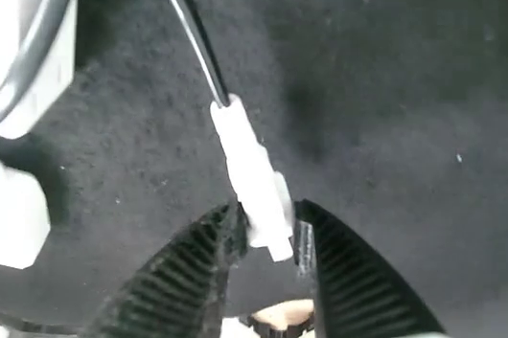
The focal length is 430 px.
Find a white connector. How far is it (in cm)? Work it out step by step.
Location: (262, 189)
Edges: (231, 95), (282, 259)
Size in pixels = √((282 − 231)² + (259 − 95)²) = 172 px
Real size ≈ 5.1 cm
Depth = focal length × real size / size in pixels = 430 × 5.1 / 172 = 12.8 cm
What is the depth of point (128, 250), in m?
0.197
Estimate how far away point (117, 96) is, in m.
0.133
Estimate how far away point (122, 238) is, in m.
0.190
